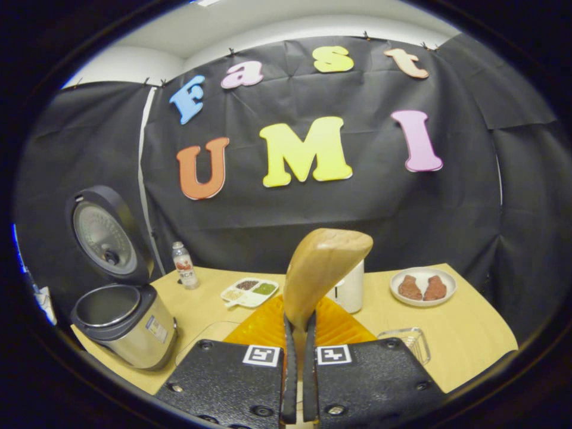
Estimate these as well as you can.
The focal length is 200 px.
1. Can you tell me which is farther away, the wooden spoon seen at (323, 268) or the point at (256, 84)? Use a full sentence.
Between the wooden spoon seen at (323, 268) and the point at (256, 84), the one lying at greater depth is the point at (256, 84).
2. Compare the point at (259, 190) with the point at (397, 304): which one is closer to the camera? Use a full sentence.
Between the point at (259, 190) and the point at (397, 304), the one closer to the camera is the point at (397, 304).
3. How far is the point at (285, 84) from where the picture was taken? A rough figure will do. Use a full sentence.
Relative to the camera, the point at (285, 84) sits at a depth of 27 inches.
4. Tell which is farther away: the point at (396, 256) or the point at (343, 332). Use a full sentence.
Given the point at (396, 256) and the point at (343, 332), the farther one from the lens is the point at (396, 256).
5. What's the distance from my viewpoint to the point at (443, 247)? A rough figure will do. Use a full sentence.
The distance between the lens and the point at (443, 247) is 22 inches.
